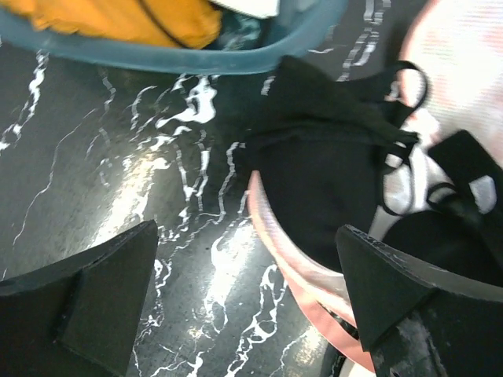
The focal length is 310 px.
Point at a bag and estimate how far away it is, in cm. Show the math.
Location: (187, 23)
Edge pixels: (32, 24), (220, 24)
Size in the image = 220 - 32 = 188 px
Physical size ~ 12.4 cm
Depth = focal length * physical size / size in the image = 310 * 12.4 / 188 = 20.4 cm
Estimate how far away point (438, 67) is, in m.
0.262
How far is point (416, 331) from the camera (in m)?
0.075
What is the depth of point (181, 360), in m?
0.280
